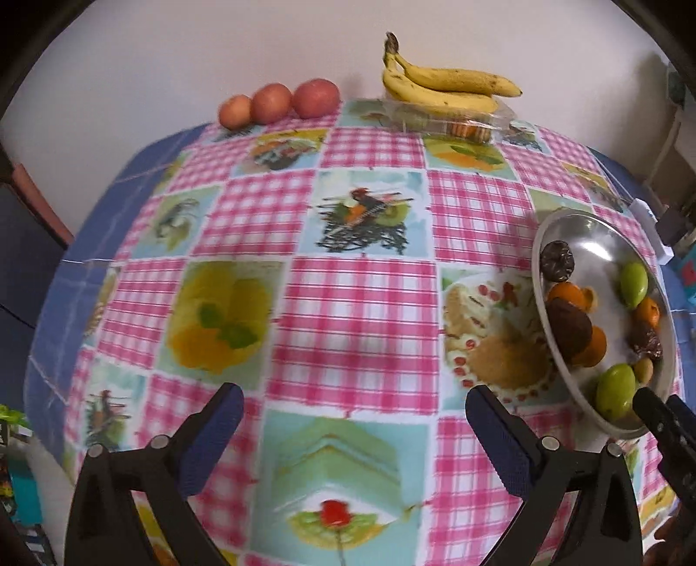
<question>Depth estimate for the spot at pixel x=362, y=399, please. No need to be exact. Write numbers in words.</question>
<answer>One hundred seventy-five millimetres</answer>
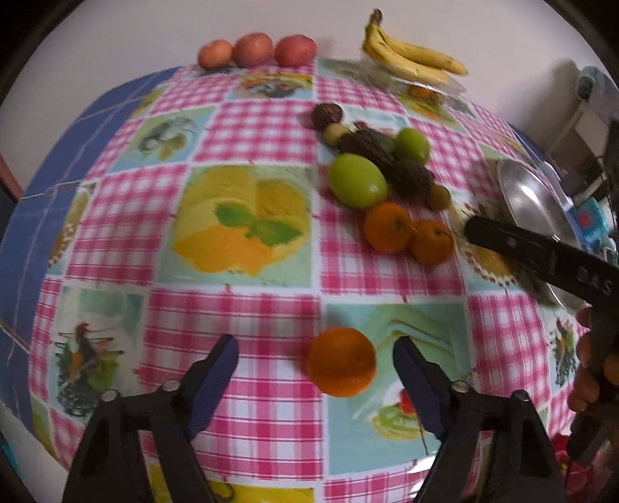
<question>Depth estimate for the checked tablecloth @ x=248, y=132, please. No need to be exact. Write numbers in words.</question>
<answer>Two hundred sixteen millimetres</answer>
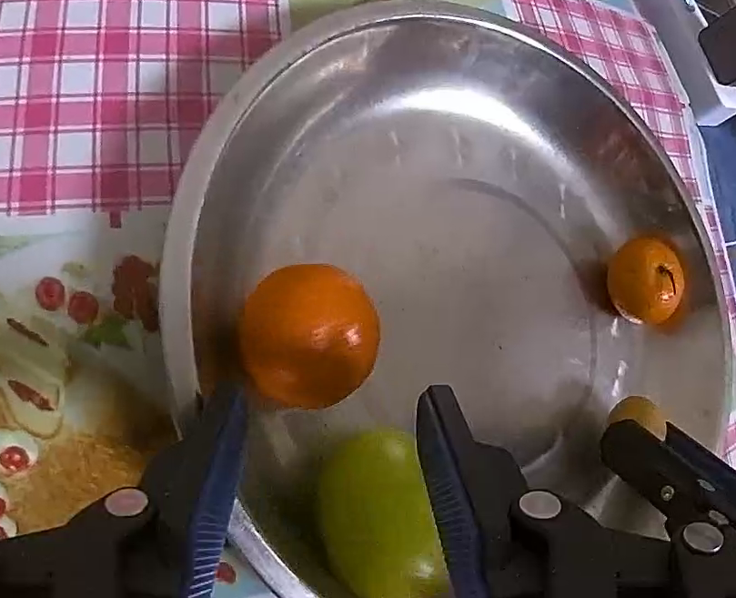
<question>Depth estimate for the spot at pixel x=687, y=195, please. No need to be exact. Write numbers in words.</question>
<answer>Two hundred twenty-seven millimetres</answer>
